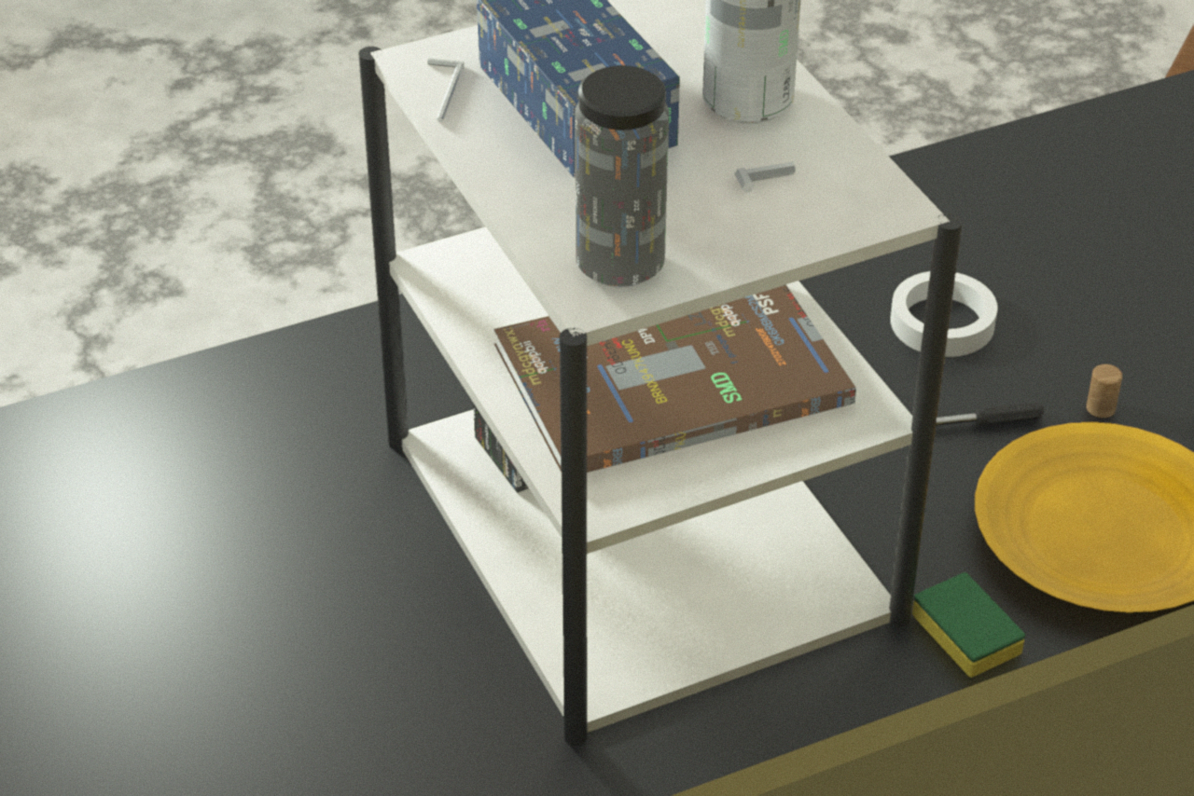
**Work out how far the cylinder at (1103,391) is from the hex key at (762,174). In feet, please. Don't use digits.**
Two feet.

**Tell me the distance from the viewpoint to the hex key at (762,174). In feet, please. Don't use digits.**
Six feet.

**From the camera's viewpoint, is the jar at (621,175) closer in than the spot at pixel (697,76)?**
Yes.

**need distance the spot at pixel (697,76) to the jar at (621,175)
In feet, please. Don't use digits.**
One foot.

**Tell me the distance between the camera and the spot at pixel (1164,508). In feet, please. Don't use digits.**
Seven feet.

